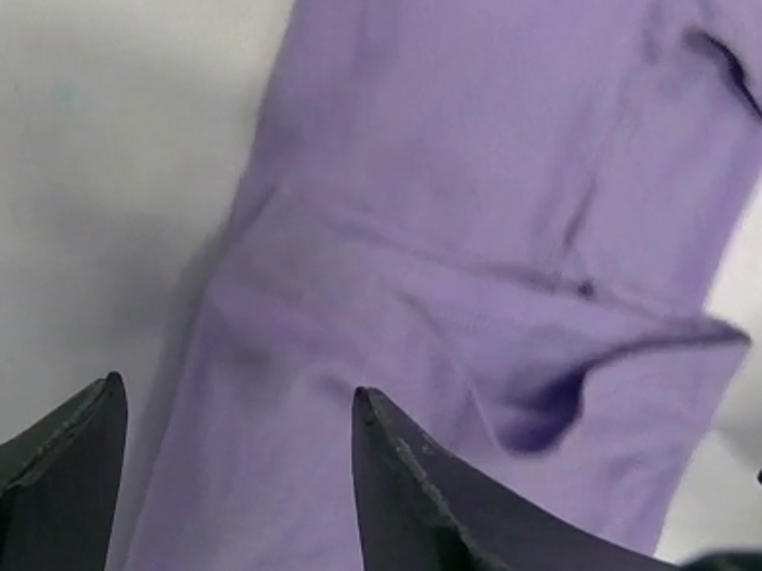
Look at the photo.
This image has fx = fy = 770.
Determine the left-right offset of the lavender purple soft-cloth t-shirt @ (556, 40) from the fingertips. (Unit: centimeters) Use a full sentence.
The lateral shift required before the jaws line up with the lavender purple soft-cloth t-shirt is 9.6 centimetres right.
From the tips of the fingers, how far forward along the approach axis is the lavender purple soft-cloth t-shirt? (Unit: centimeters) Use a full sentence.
The lavender purple soft-cloth t-shirt lies ahead of the gripper tips, along the gripper axis, by 14.0 centimetres.
